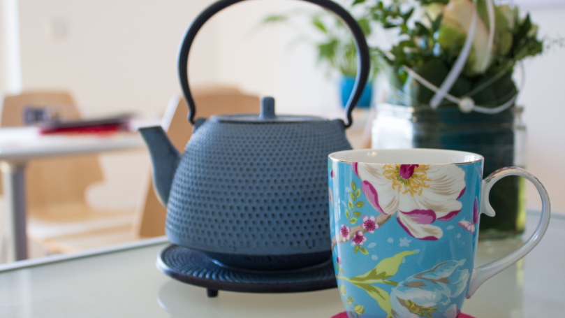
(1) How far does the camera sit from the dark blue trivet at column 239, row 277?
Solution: Around 559 millimetres
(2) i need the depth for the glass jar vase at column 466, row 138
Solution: Around 636 millimetres
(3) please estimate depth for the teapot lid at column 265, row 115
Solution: Around 592 millimetres
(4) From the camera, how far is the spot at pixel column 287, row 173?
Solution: Around 556 millimetres
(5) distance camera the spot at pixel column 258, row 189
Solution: Around 551 millimetres
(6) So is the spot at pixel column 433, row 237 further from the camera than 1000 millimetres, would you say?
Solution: No
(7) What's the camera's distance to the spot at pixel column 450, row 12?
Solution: Around 631 millimetres
